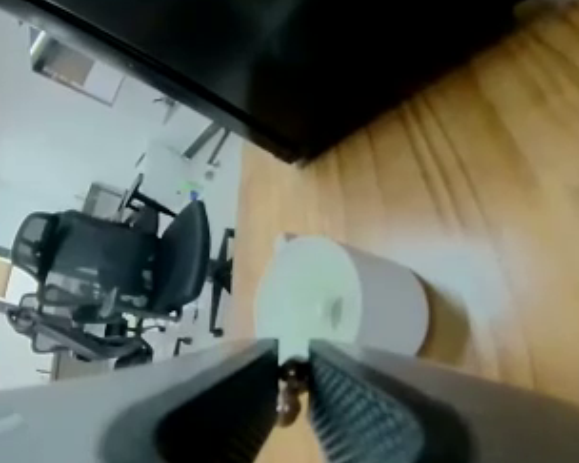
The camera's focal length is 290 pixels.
Prompt: Which is closest to the camera between pixel (105,151) and the cup located at (334,294)? Format: JSON
Response: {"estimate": "cup located at (334,294)"}

Prompt: I want the depth gap: how far behind pixel (231,233) is pixel (52,201)? (in m) No need to be exact. Format: JSON
Response: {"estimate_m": 1.7}

Prompt: which is nearer, pixel (225,231) or pixel (107,120)
Format: JSON
Response: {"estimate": "pixel (225,231)"}

Prompt: Pixel (395,187) and pixel (105,151): distance? (in m) No need to be exact. Format: JSON
Response: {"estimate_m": 3.4}

Prompt: Could you tell me how far apart the cup located at (334,294) and pixel (231,233) really are? (in m) No need to be exact. Format: JSON
Response: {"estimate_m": 1.7}

Prompt: how far pixel (52,201) from pixel (107,120)
(in m) No need to be exact. Format: JSON
Response: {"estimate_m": 2.2}

